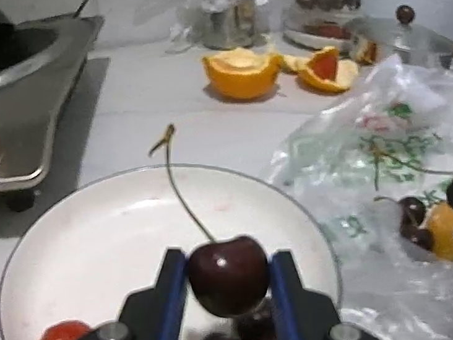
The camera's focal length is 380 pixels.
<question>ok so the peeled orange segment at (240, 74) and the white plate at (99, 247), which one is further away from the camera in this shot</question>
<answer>peeled orange segment</answer>
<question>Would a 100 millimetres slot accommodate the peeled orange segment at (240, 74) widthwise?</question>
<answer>Yes.</answer>
